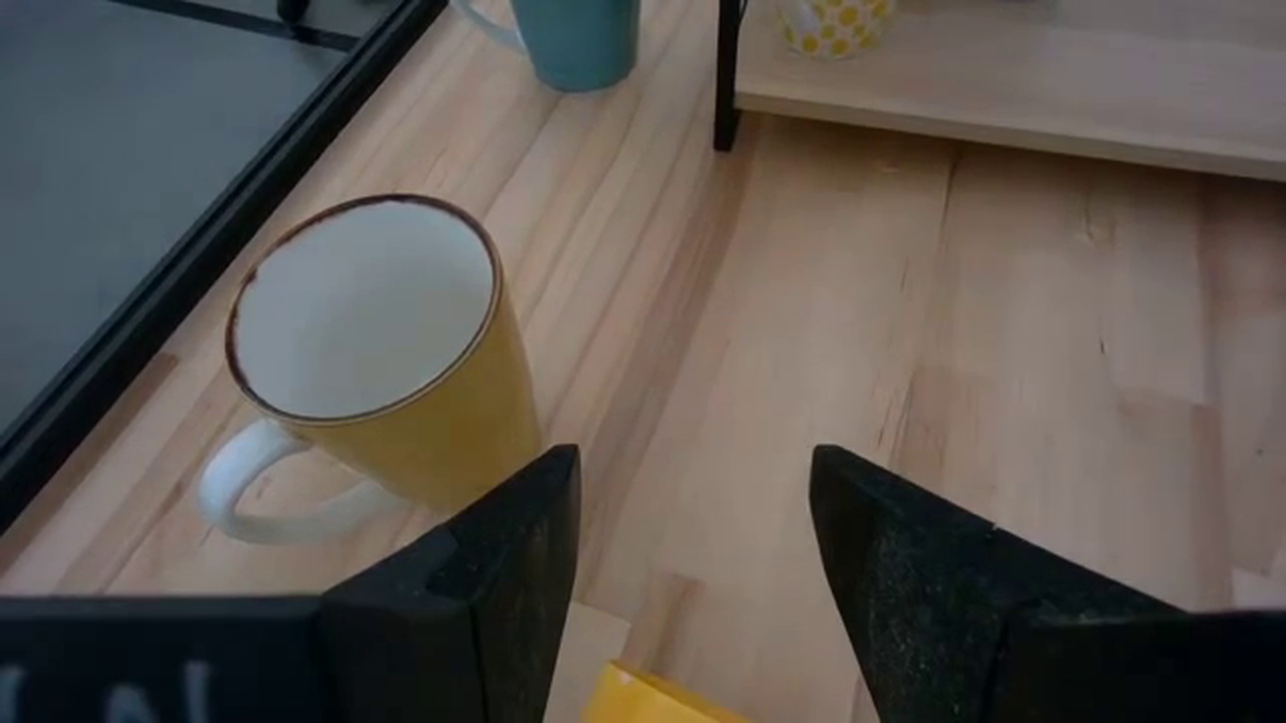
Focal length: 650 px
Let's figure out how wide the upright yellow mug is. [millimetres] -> roughly 89 mm
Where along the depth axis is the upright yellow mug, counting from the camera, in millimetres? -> roughly 212 mm
